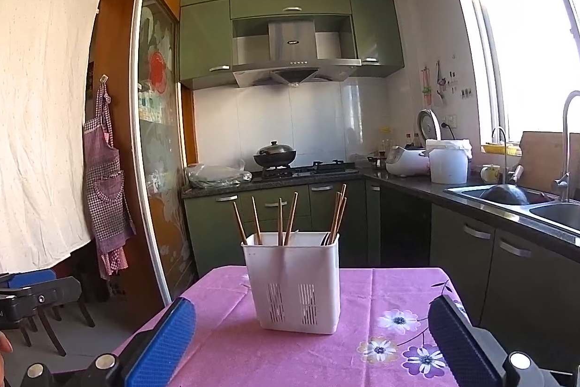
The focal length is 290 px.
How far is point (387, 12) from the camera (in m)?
1.84
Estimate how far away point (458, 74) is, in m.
1.47
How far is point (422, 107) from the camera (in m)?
1.96
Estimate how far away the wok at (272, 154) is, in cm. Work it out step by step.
Physical size ≈ 31.0 cm
Endpoints: (253, 158), (295, 151)
Size in the image = √((295 − 253)² + (158 − 151)²) = 43 px
Distance = focal length × physical size ÷ size in the image = 290 × 31.0 ÷ 43 = 209.1 cm
